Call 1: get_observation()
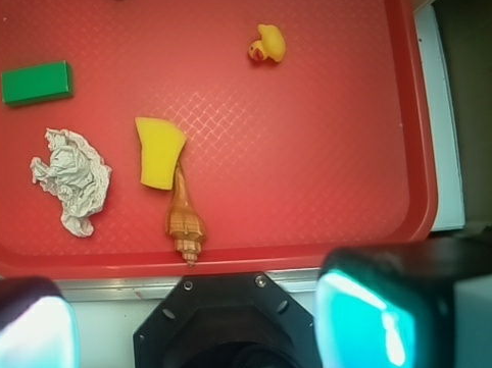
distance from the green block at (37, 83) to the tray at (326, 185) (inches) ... 11.1
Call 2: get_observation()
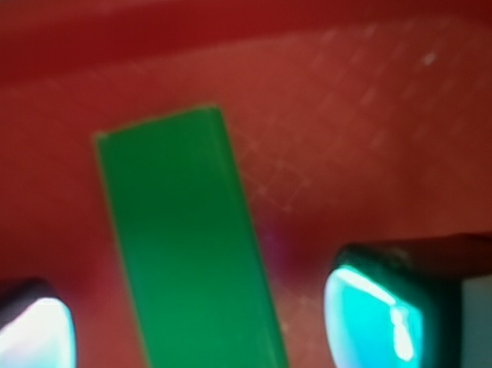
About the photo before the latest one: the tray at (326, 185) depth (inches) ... 12.7
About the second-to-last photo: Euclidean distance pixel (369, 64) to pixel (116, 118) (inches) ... 9.8
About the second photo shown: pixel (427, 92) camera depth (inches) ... 4.4
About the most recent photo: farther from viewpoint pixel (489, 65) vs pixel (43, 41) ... pixel (489, 65)
